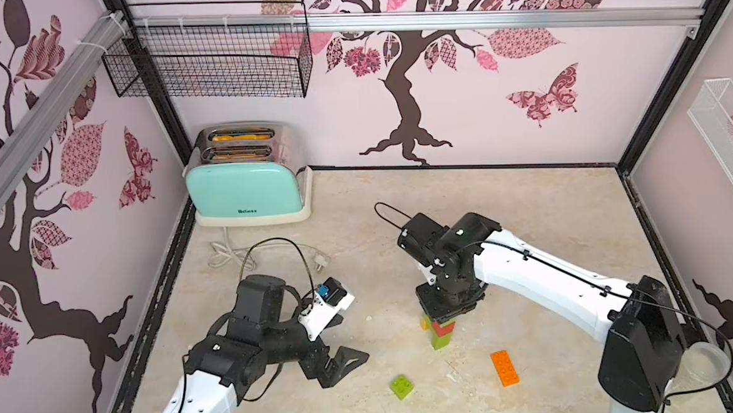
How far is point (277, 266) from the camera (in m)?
1.044
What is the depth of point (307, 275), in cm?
62.7
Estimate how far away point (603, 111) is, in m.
1.147
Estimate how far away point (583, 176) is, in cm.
122.4
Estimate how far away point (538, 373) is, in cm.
88.1
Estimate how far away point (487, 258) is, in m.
0.573
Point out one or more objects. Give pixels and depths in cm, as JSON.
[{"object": "green lego brick", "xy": [402, 387], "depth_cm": 85.3}, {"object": "orange lego brick", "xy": [507, 373], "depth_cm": 87.8}, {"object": "long green lego brick", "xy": [440, 343], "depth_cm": 90.4}, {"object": "mint green toaster", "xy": [250, 168], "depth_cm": 101.0}]
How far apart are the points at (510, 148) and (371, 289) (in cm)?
55.6
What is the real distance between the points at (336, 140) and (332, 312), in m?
0.649
